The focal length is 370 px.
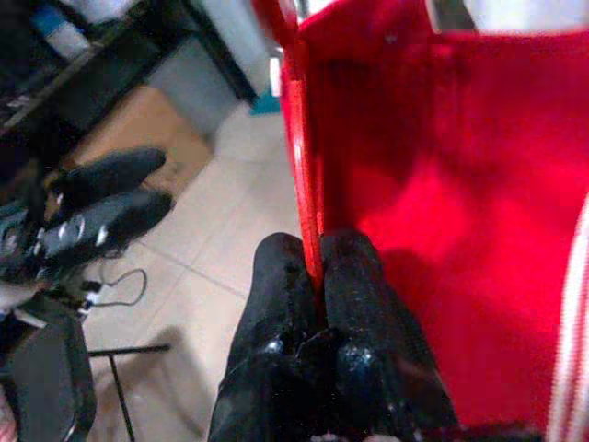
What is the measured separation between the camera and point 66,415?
73.9cm

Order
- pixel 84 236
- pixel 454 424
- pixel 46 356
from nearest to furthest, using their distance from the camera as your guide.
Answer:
pixel 454 424
pixel 84 236
pixel 46 356

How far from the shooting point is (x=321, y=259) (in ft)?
0.249

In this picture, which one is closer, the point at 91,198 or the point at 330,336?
the point at 330,336

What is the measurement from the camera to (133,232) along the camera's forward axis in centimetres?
24.6

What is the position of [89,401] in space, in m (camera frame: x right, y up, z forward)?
(-0.431, -0.388, 0.775)

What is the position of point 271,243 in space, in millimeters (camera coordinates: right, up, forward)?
(-5, -6, 81)

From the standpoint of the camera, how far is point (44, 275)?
238mm

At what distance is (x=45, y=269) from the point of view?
23.5 cm

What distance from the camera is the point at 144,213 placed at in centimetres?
23.8

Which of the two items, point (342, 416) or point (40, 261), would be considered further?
point (40, 261)

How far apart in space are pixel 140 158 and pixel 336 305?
24.2 centimetres

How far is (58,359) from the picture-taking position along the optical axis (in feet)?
2.715

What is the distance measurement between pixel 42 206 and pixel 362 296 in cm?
25.3

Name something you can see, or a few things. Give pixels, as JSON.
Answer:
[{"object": "red hanger", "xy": [304, 176]}]

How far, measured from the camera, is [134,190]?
0.259m

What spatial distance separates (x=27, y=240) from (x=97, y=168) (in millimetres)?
65

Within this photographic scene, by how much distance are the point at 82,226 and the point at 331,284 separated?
8.18 inches
